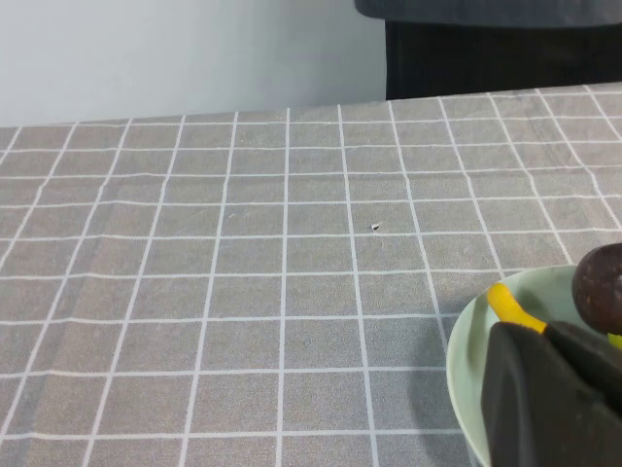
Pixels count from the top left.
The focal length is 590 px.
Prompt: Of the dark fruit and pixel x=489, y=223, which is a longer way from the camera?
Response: Pixel x=489, y=223

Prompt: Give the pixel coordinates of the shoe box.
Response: This photo doesn't show any shoe box.

